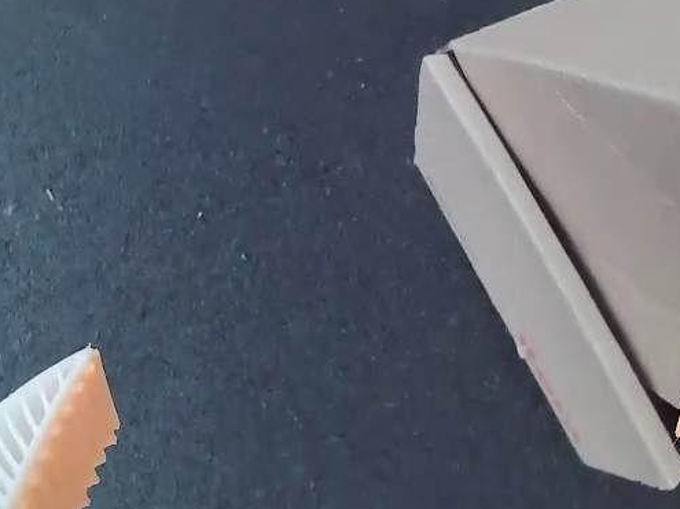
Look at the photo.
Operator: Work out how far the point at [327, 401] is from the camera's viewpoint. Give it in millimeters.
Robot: The point at [327, 401] has a depth from the camera of 261 millimeters.
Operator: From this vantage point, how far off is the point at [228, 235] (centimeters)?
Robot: The point at [228, 235] sits 26.8 centimeters from the camera.
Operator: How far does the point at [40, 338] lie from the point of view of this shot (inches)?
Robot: In camera coordinates, the point at [40, 338] has a depth of 10.4 inches.
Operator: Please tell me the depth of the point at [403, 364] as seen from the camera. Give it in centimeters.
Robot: The point at [403, 364] lies at roughly 26.3 centimeters from the camera.
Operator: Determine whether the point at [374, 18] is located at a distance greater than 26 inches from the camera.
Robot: no
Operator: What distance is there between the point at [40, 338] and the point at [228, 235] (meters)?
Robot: distance from the point at [40, 338] to the point at [228, 235] is roughly 0.084 meters
